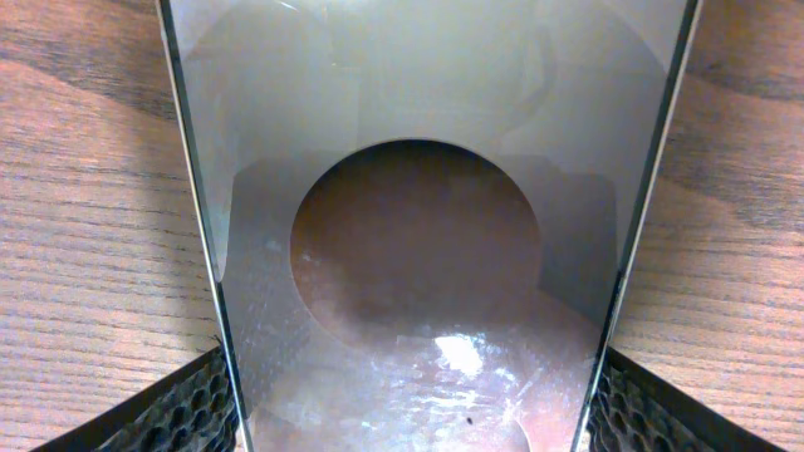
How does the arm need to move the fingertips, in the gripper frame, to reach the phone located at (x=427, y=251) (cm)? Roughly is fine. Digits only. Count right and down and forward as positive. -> [1, -3, 0]
